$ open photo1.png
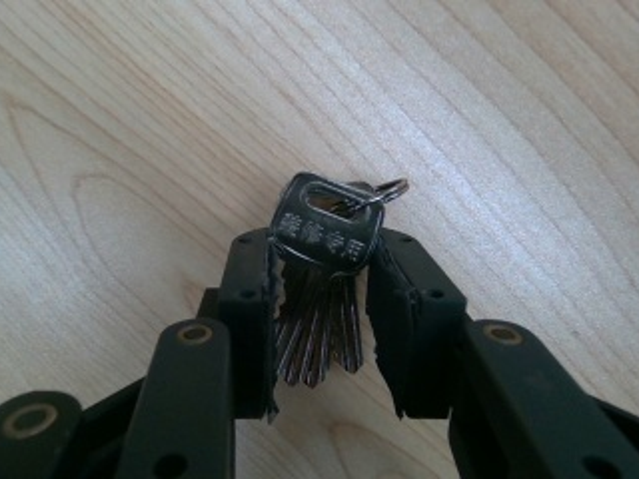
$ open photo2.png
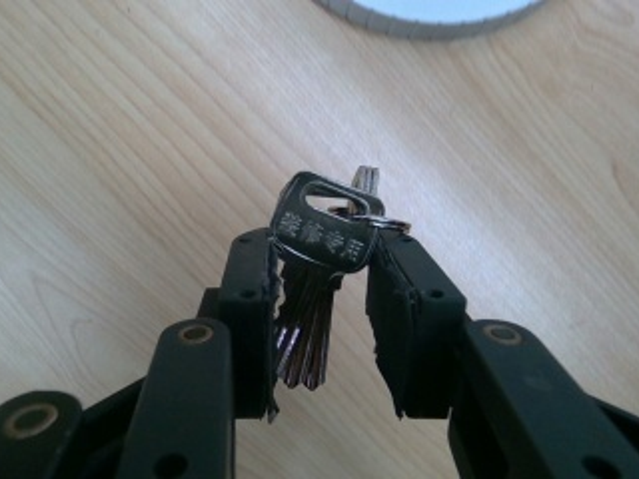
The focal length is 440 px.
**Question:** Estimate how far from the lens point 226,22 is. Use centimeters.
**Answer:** 20.1 centimeters

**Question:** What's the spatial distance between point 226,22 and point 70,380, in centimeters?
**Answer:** 18.6 centimeters

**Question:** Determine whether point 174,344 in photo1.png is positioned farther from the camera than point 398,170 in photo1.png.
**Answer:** nope

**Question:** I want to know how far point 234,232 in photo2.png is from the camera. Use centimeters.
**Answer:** 20.3 centimeters

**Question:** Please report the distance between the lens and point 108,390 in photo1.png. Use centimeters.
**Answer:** 12.1 centimeters

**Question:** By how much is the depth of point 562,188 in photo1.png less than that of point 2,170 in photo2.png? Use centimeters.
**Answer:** 7.7 centimeters

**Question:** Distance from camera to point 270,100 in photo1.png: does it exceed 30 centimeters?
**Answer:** nope

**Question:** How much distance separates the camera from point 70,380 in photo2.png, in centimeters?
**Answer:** 19.9 centimeters

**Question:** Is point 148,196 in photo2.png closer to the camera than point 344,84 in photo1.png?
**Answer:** nope

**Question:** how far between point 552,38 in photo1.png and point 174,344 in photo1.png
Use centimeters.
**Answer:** 11.9 centimeters

